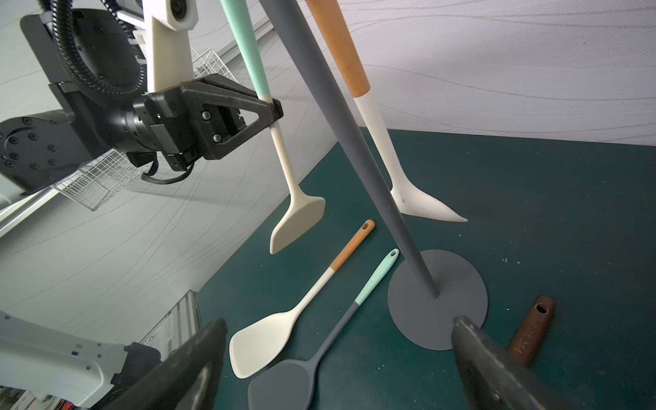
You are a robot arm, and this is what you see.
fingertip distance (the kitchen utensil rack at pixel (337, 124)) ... 12.9 centimetres
